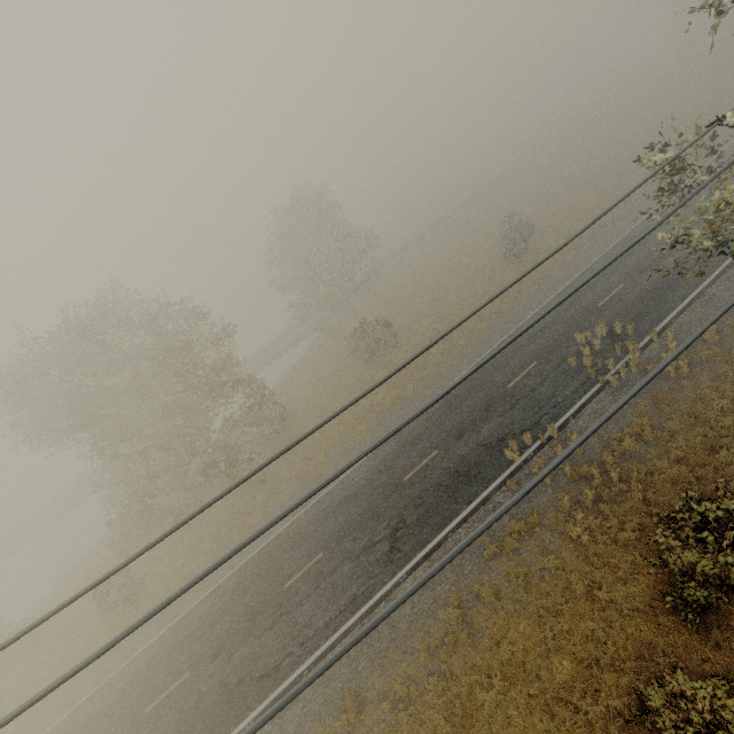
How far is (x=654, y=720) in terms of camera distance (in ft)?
28.5

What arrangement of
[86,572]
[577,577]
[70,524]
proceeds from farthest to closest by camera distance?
[70,524], [86,572], [577,577]

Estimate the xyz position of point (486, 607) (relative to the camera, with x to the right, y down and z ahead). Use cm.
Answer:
(406, 813, 1242)

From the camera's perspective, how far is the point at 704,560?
8797 millimetres

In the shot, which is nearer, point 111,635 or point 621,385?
point 621,385

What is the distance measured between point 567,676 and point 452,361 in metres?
17.2

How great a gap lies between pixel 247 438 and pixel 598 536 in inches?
817

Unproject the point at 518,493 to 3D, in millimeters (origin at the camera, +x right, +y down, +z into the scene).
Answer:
(1355, 1130, 3271)

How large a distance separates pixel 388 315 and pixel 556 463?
32.9 m

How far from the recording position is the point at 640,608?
412 inches

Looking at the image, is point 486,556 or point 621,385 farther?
point 621,385

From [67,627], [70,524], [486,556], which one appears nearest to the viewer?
[486,556]

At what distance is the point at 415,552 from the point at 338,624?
404 centimetres

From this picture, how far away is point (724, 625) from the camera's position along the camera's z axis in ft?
30.2

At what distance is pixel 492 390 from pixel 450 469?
17.6 ft

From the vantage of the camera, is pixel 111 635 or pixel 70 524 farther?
pixel 70 524
